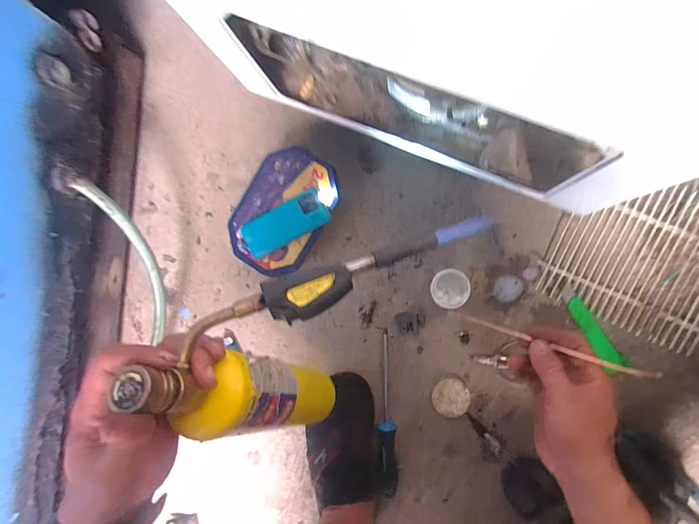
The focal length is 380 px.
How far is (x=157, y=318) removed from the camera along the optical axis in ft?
1.88

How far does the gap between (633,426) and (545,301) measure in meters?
0.23

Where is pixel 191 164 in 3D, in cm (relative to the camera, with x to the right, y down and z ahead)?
(-25.5, -15.8, 64.8)

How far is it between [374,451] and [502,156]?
0.46 meters

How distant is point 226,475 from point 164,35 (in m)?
0.73

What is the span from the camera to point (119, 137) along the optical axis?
605 mm

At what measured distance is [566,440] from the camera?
12.88 inches

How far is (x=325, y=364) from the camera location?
0.61 m

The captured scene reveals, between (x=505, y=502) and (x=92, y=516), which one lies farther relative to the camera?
(x=505, y=502)

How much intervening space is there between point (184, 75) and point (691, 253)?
0.81 meters

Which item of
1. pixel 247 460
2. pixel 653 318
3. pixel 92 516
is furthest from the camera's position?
pixel 247 460

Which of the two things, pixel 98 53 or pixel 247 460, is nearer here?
pixel 98 53

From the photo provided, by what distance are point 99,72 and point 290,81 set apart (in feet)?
0.82

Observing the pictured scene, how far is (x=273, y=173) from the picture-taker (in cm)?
55.7

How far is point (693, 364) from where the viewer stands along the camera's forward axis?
51.2 centimetres

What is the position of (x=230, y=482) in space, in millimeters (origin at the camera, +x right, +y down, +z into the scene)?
(-194, 364, 627)

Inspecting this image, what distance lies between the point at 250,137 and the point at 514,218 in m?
0.44

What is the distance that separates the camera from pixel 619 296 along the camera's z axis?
527 mm

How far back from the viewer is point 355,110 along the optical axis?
56.1 centimetres

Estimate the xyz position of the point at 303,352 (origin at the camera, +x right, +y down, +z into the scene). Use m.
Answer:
(-0.072, 0.147, 0.615)

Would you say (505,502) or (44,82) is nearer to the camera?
(44,82)

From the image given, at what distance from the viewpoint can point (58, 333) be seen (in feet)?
1.64

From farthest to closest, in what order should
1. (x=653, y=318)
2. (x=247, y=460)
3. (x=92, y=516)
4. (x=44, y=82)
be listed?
(x=247, y=460) > (x=653, y=318) > (x=44, y=82) > (x=92, y=516)
